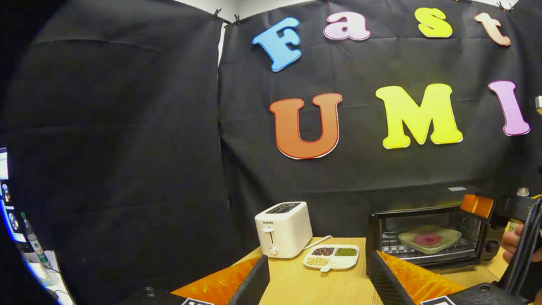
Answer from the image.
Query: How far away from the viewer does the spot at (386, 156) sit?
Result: 728 millimetres.
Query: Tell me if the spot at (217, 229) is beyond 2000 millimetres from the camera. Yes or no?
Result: No.
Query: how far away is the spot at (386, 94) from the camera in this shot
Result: 741 millimetres.
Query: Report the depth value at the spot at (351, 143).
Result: 790 millimetres.
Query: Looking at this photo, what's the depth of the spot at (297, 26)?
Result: 916 millimetres.
